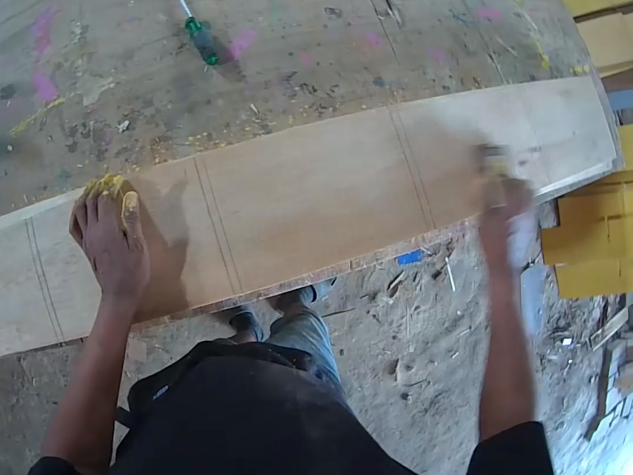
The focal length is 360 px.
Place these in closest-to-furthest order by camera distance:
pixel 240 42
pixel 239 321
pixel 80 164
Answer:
pixel 80 164 < pixel 240 42 < pixel 239 321

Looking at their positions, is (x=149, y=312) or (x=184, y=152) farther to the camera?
(x=184, y=152)

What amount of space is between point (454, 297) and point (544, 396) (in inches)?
38.77

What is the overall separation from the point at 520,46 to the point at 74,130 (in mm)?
954

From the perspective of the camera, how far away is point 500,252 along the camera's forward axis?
1.558 feet

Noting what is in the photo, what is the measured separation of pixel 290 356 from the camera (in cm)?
57.1

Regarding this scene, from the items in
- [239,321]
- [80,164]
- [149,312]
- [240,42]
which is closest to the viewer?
[149,312]

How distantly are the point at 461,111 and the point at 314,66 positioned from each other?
10.35 inches

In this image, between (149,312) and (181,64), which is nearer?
(149,312)

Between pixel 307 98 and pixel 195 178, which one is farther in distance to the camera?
pixel 307 98

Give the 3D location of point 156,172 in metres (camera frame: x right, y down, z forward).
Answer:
(-0.220, -0.090, 0.458)

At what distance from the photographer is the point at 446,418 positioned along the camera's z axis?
150.7 cm

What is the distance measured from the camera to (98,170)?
1.661 feet

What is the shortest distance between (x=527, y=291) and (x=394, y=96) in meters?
1.476

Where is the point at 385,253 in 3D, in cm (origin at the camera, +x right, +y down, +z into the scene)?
(11.5, 2.6, 59.5)

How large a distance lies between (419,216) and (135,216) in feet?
1.277

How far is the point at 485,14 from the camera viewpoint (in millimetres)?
650

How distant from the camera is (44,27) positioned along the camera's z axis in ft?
1.554

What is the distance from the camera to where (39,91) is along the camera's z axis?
481 millimetres

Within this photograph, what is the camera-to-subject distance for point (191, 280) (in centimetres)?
46.1

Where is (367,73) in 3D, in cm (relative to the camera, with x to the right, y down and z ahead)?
(9.8, -29.2, 59.4)

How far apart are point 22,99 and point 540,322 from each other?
2.245 meters

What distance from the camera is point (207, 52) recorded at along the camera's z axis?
519mm
